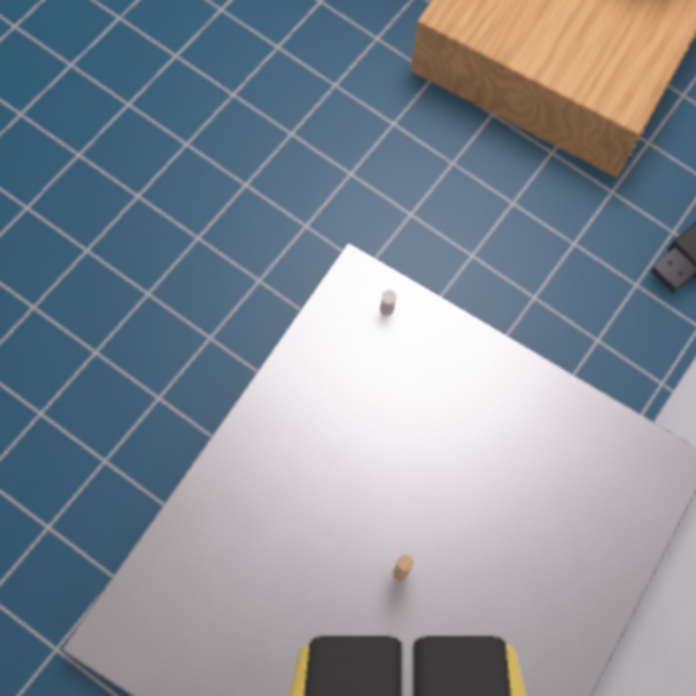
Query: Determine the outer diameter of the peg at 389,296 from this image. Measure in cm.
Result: 0.6
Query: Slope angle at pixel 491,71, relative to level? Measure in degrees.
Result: 89
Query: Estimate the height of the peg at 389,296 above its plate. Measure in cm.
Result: 1.0
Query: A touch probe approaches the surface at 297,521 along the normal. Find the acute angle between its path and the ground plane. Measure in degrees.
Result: 90
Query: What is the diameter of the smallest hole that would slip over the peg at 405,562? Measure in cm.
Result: 0.5
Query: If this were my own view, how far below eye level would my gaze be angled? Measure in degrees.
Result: 69
